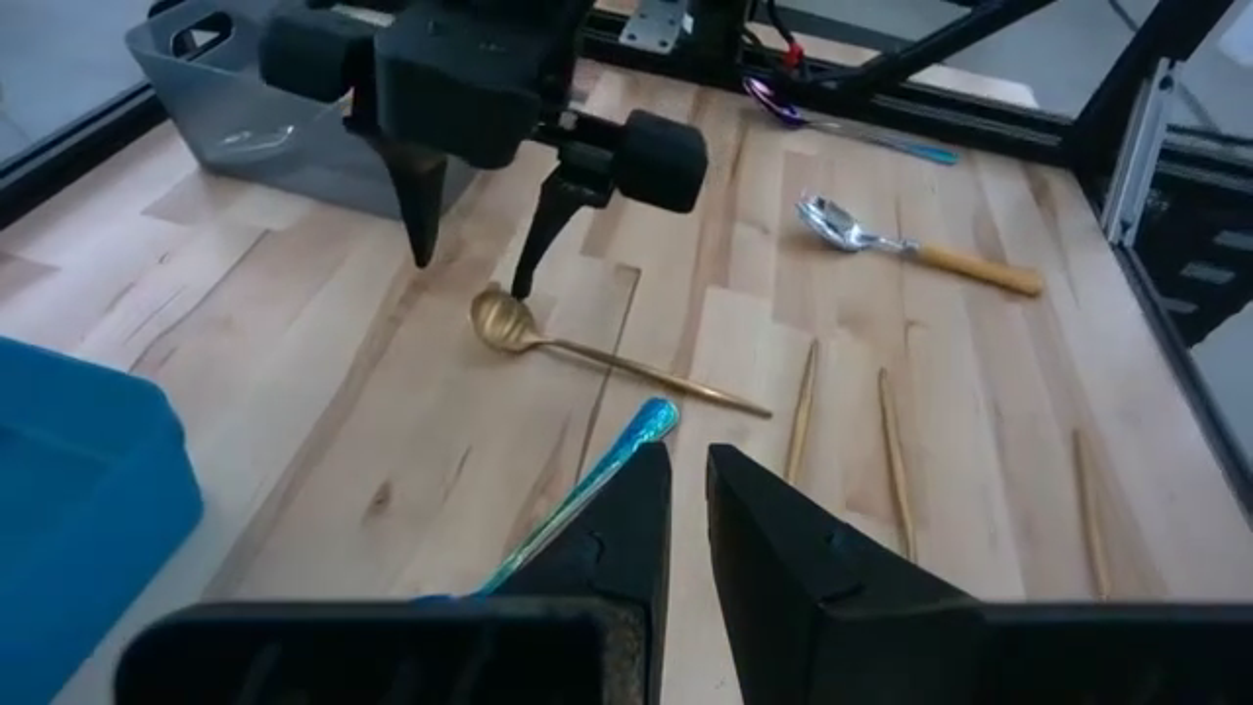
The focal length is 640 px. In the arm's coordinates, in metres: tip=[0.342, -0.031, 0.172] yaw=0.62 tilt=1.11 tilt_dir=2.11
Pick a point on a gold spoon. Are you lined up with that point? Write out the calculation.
Gold spoon: pixel (502, 320)
Where the gripper would land, going straight down: below the picture
Error right in the picture ≈ -0.058 m
Error up in the picture ≈ 0.195 m
Picture right, in the arm's axes = (cos(yaw), sin(yaw)) = (cos(0.62), sin(0.62)) = (0.814, 0.581)
Picture up, in the arm's axes = (-sin(yaw), cos(yaw)) = (-0.581, 0.814)
Move = error right · picture right + error up · picture up = -0.058 · (0.814, 0.581) + 0.195 · (-0.581, 0.814) = (-0.161, 0.125) m
Goal = tip + move = (0.342, -0.031) + (-0.161, 0.125) = (0.181, 0.094) m
Distance to move = √((-0.161)² + 0.125²) = 0.204 m
Lined up (within 0.02 m)? 0.204 ≥ 0.02, so no
